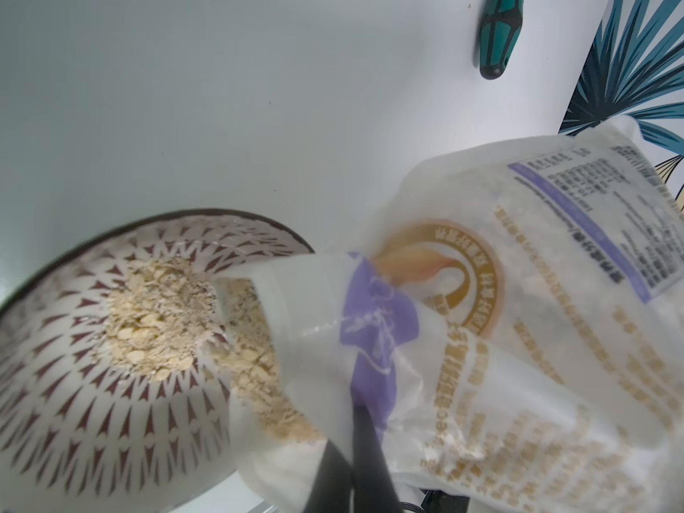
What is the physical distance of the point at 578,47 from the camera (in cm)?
41.5

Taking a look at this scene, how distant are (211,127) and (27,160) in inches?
2.39

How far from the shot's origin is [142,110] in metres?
0.111

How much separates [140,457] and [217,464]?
31 millimetres

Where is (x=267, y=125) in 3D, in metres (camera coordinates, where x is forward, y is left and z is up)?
(0.145, 0.037, 0.061)

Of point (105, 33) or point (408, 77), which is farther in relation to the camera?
point (408, 77)

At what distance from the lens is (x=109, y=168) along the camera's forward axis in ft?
0.364

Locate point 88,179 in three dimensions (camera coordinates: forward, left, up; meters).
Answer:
(0.108, 0.093, 0.027)

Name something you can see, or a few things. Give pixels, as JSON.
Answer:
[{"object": "breakfast bowl", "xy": [7, 355]}]

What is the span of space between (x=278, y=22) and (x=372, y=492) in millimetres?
168

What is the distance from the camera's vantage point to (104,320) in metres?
0.115

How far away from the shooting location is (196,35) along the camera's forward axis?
0.374ft

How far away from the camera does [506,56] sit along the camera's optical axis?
0.232m

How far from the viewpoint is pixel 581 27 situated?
1.298ft

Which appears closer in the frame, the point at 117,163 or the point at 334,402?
the point at 334,402

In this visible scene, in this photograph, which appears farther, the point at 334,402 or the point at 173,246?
the point at 173,246

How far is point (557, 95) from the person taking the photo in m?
0.426

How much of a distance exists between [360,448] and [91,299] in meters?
0.106
